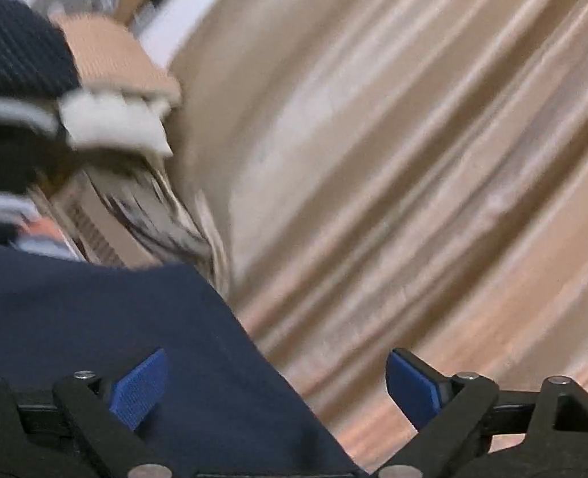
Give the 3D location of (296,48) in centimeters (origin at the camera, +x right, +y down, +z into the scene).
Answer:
(1.0, -50.8, 106.4)

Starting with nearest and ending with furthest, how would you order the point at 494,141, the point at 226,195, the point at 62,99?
the point at 62,99 → the point at 494,141 → the point at 226,195

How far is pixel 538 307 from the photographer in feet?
2.659

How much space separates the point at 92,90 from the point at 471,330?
1.113 metres

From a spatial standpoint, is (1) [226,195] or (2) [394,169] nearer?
(2) [394,169]

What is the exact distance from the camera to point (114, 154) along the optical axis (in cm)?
121.9

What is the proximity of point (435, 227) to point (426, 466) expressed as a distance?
88.1 cm

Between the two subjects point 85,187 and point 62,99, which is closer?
point 62,99

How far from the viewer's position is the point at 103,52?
1054 millimetres

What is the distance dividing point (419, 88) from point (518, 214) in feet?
1.209

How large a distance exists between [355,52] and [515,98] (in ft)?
1.342

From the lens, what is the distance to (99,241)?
3.420ft

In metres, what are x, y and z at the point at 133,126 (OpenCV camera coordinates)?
(-0.435, -0.310, 1.079)

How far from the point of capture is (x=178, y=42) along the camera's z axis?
127.9 cm

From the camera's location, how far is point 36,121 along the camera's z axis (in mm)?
429

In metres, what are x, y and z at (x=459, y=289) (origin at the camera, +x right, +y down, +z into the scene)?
(0.364, 0.108, 0.888)

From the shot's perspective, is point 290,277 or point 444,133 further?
point 290,277

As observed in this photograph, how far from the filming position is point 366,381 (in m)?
0.960

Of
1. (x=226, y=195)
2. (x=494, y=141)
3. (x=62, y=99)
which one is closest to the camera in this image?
(x=62, y=99)

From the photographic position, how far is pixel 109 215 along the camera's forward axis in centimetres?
103.3

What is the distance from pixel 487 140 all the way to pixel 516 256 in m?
0.255

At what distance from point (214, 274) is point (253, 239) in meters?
0.166

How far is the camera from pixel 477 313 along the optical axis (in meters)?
0.862
